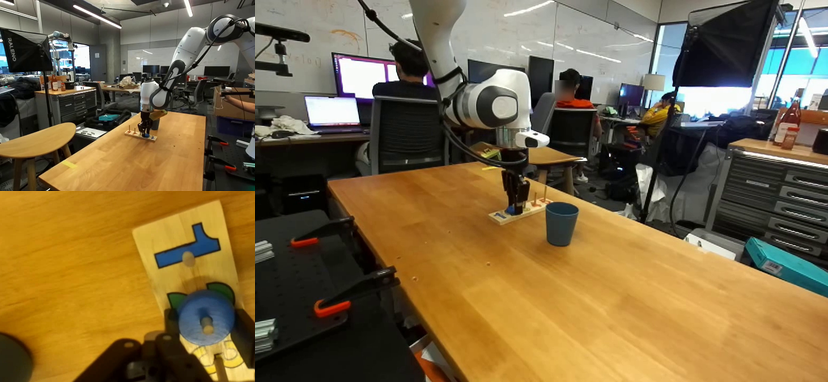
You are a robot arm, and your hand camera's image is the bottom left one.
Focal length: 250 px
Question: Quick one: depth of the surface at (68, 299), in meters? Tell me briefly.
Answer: Around 0.185 m.

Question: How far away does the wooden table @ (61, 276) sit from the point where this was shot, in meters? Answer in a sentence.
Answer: The depth is 0.179 m.

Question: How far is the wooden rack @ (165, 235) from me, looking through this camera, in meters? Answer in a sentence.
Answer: The camera is 0.150 m from the wooden rack @ (165, 235).

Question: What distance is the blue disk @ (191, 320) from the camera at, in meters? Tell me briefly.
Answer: Somewhere near 0.149 m.

